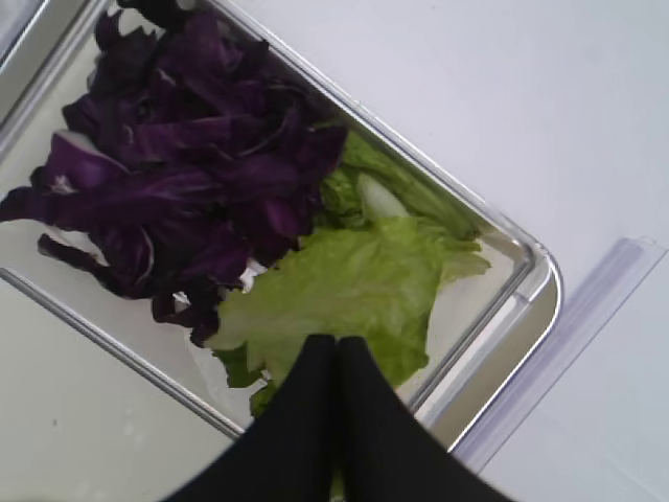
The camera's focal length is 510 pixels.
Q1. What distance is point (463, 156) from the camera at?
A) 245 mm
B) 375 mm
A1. A)

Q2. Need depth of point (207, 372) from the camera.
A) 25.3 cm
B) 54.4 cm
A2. A)

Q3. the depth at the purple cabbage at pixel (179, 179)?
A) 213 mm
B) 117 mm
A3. A)

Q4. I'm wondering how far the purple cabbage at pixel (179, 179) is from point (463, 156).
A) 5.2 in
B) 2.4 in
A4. A)

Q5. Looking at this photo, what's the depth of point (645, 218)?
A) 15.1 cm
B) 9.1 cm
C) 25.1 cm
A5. C)

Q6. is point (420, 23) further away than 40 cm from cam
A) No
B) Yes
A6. A)

